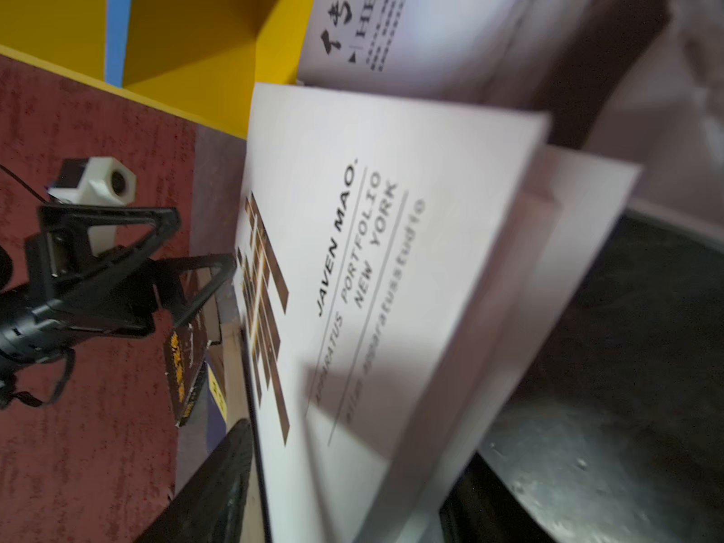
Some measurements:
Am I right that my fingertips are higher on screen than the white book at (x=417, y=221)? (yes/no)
No.
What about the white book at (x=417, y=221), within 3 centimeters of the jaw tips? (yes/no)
No.
